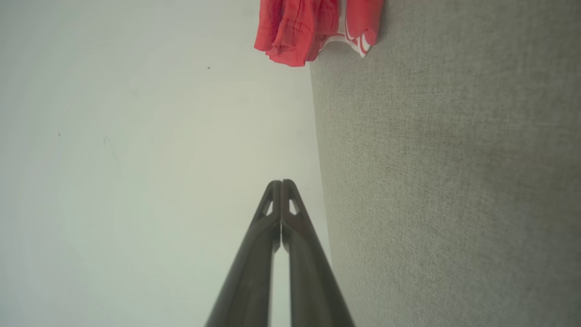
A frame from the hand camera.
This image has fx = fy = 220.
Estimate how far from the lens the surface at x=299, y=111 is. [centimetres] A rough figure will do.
I'd say 57 centimeters.
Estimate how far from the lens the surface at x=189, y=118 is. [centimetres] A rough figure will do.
I'd say 54 centimeters.
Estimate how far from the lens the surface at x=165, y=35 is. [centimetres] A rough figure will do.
I'd say 46 centimeters.
